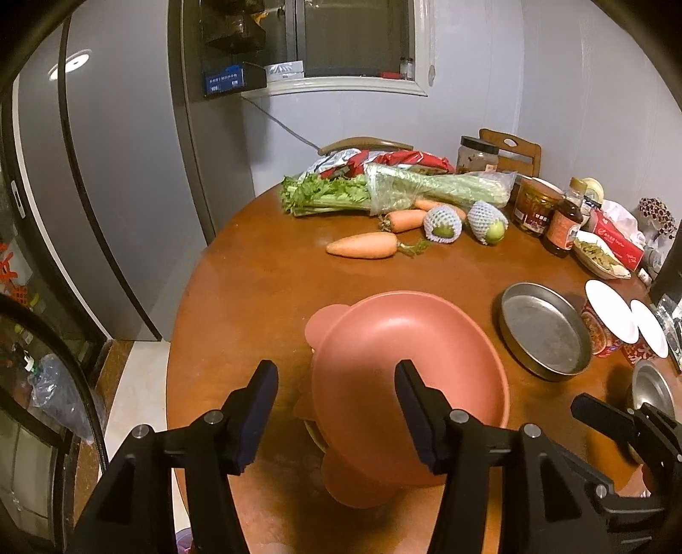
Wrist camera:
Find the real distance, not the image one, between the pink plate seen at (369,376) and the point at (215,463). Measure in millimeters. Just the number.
146
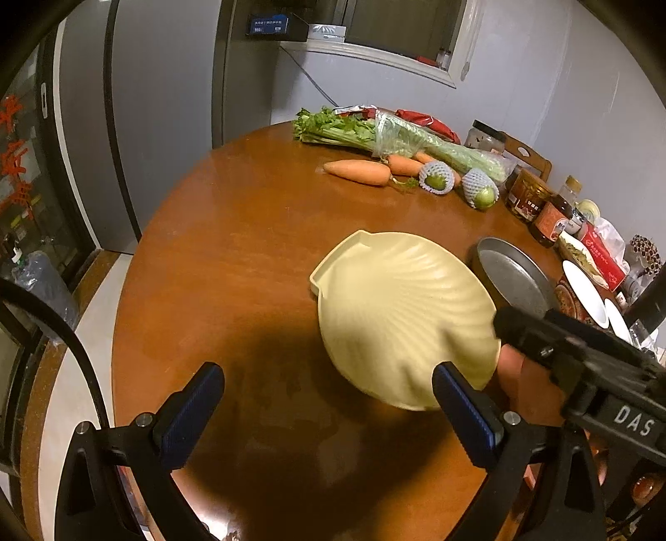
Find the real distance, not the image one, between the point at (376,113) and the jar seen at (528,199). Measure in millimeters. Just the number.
335
